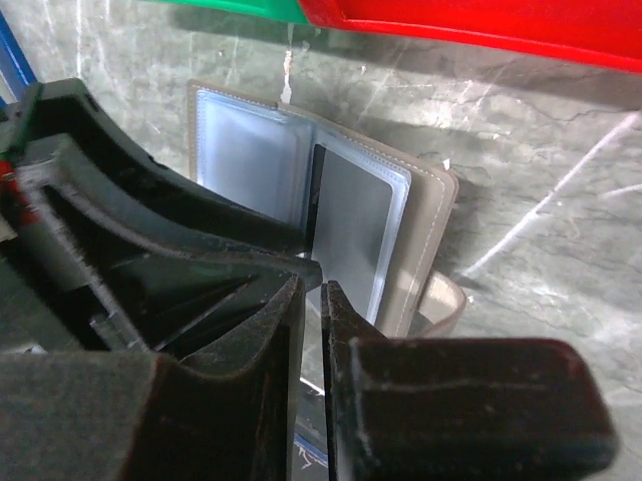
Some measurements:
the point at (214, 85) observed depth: 21.2 cm.
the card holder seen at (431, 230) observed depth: 15.9 cm.
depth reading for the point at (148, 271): 13.4 cm.
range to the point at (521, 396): 3.2 cm.
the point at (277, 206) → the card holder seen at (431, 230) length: 8.4 cm.
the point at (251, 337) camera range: 8.7 cm.
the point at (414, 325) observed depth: 19.5 cm.
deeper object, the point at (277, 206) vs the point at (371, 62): The point at (277, 206).
